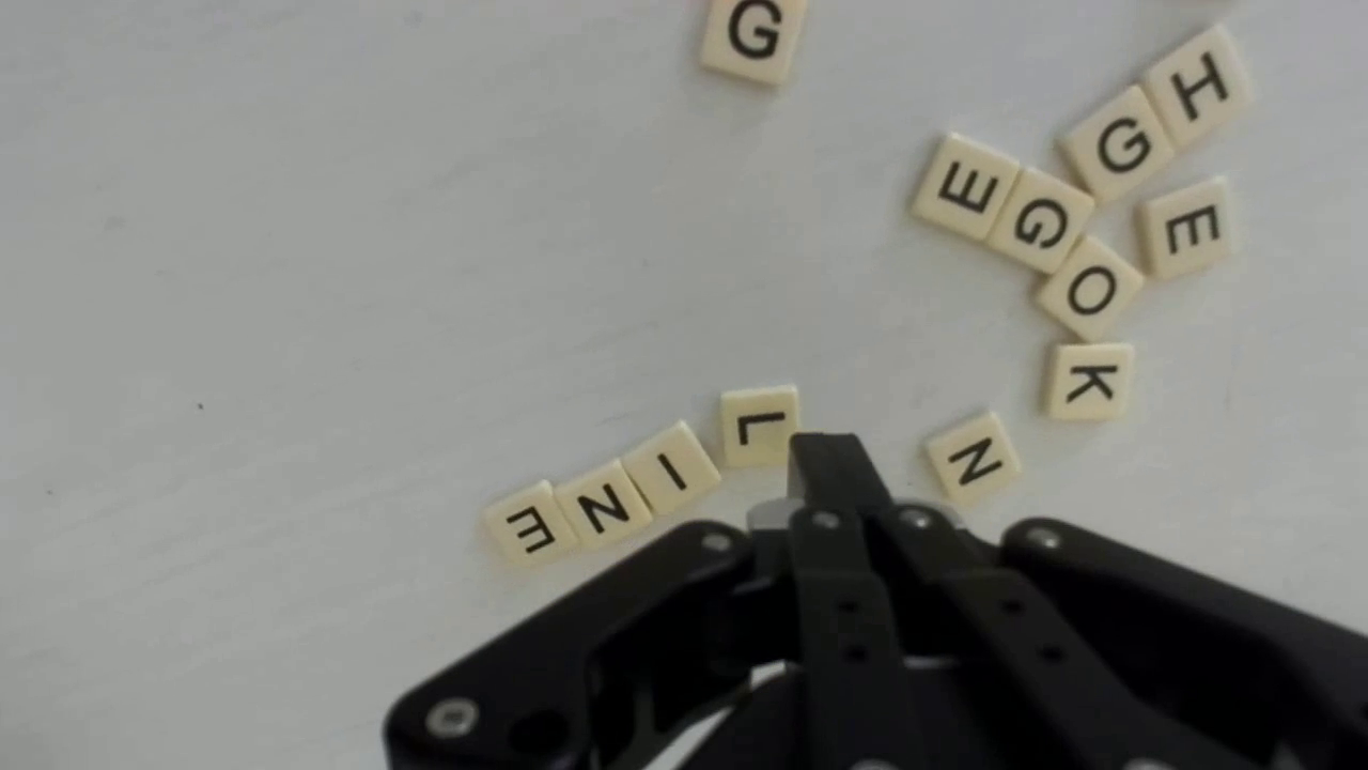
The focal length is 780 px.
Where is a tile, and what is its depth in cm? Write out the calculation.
Pixel: (1085, 295)
Opposite edges: (1063, 323), (1118, 255)
Size in pixels = sqrt((1118 - 1063)**2 + (323 - 255)**2) = 87 px
Actual size ~ 1.9 cm
Distance = focal length * actual size / size in pixels = 780 * 1.9 / 87 = 17.0 cm
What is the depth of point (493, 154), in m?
0.169
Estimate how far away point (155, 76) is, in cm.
16.1
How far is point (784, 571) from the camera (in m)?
0.122
